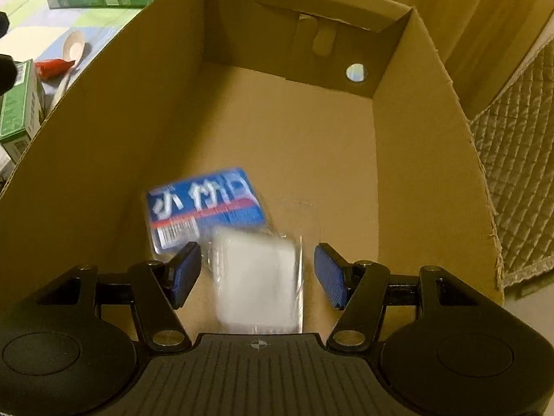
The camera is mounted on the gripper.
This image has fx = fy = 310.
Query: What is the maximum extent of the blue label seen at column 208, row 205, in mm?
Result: 78
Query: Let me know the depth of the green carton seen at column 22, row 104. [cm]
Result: 21.6
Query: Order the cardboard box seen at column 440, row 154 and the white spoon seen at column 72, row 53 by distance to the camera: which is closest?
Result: cardboard box
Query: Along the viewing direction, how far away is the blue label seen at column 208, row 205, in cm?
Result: 21.0
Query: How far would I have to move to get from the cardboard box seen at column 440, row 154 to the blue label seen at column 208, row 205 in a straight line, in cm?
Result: 15.9
